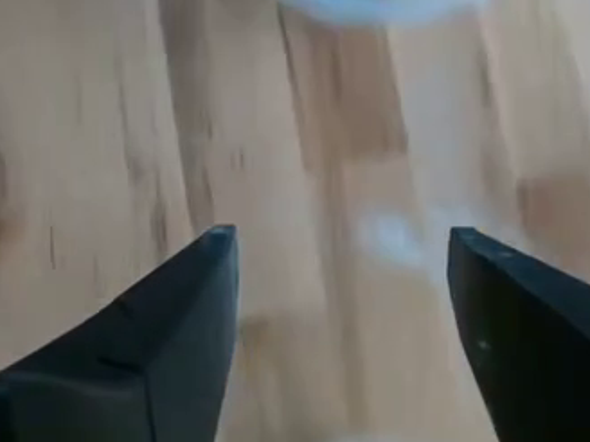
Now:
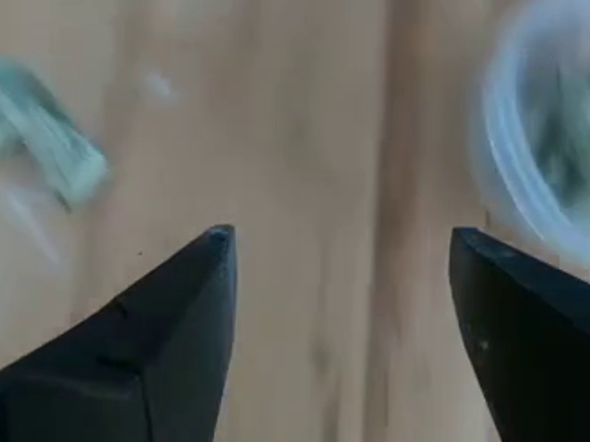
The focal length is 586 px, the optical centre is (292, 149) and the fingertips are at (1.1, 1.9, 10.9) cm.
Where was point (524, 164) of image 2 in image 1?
out of view
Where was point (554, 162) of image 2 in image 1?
out of view
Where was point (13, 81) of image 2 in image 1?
out of view
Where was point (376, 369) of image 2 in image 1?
[192, 167]
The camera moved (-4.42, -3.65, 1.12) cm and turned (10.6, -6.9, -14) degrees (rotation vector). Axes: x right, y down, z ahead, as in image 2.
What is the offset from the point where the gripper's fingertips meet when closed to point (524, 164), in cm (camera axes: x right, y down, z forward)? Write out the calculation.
Match in image 1: out of view, so can't triangulate
Depth by eye ≈ 17.3 cm
Right of the camera = (x - centre x) × depth / focal length = (524 - 292) × 17.3 / 586 = 6.8 cm
Down from the camera = (y - centre y) × depth / focal length = (164 - 149) × 17.3 / 586 = 0.4 cm
From the fingertips = (right, down, depth) - fingertips = (6.8, 0.4, 17.3) - (1.1, 1.9, 10.9) = (5.7, -1.5, 6.4) cm
Between the fingers? no
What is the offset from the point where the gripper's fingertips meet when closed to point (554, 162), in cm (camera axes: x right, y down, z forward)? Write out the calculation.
Match in image 1: out of view, so can't triangulate
Depth by eye ≈ 21.1 cm
Right of the camera = (x - centre x) × depth / focal length = (554 - 292) × 21.1 / 586 = 9.4 cm
Down from the camera = (y - centre y) × depth / focal length = (162 - 149) × 21.1 / 586 = 0.5 cm
From the fingertips = (right, down, depth) - fingertips = (9.4, 0.5, 21.1) - (1.1, 1.9, 10.9) = (8.3, -1.4, 10.2) cm
Between the fingers? no
